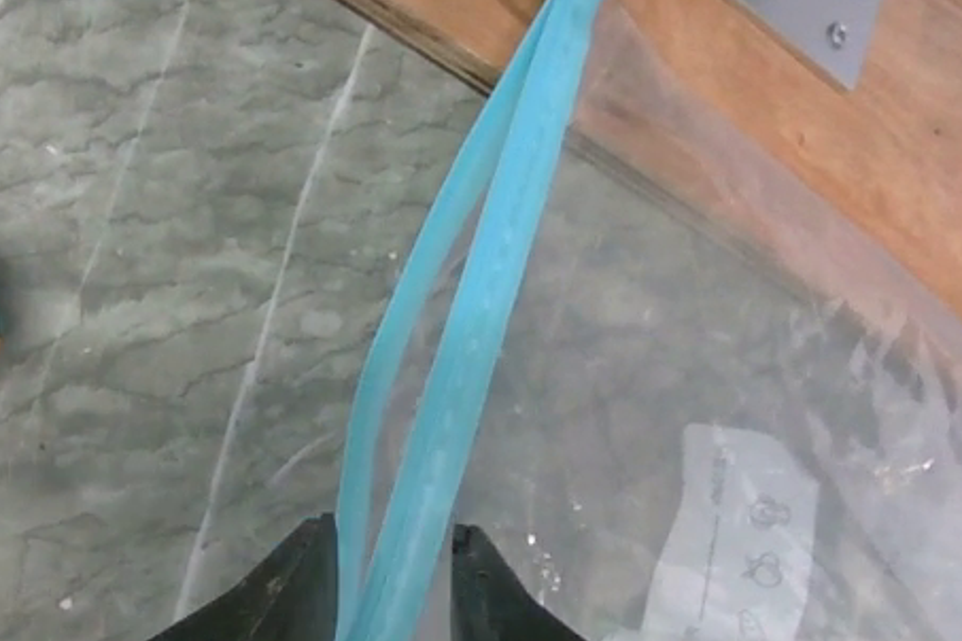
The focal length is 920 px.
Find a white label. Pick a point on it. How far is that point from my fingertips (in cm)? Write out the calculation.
Where the fingertips would meet: at (388, 543), depth ≈ 14.9 cm
White label: at (735, 563), depth ≈ 27.8 cm
Ahead = object depth − fingertip depth = 27.8 − 14.9 = 12.9 cm
Right of the fingertips ≈ 10.0 cm
Down from the fingertips ≈ 2.3 cm
Distance = √(ahead² + right² + down²) = √(12.9² + 10.0² + 2.3²) = 16.5 cm
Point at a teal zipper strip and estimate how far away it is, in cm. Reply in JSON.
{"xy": [568, 26], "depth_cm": 21.8}
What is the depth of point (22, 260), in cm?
18.8
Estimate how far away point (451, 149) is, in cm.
23.3
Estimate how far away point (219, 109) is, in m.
0.21
